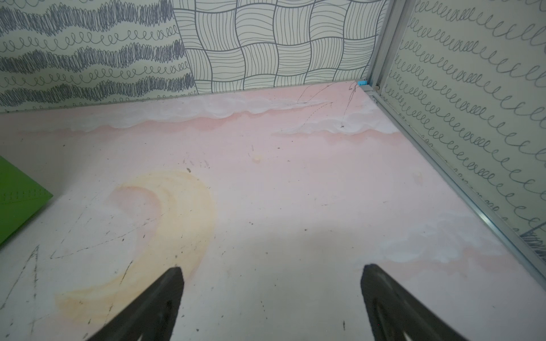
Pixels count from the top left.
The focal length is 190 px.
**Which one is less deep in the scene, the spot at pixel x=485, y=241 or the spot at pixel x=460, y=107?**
The spot at pixel x=485, y=241

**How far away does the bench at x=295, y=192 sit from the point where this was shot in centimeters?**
22.3cm

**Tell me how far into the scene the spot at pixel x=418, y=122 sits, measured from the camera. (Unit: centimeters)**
35.1cm

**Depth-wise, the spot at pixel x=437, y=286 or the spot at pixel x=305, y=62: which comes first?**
The spot at pixel x=437, y=286

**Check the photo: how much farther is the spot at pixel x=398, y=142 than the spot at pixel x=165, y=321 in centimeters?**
19.8cm

